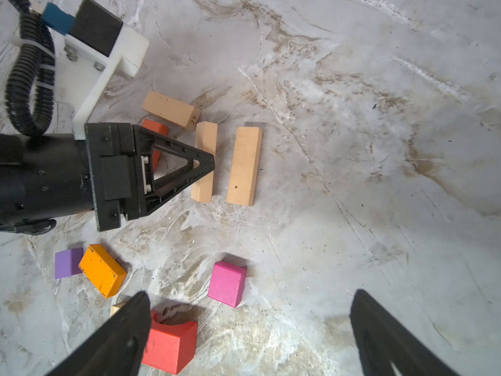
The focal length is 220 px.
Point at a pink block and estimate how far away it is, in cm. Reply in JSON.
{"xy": [227, 283], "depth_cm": 20.9}
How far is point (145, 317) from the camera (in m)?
0.090
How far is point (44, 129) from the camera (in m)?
0.151
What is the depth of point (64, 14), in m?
0.155
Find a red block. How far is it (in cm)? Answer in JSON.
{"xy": [172, 343], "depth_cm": 20.0}
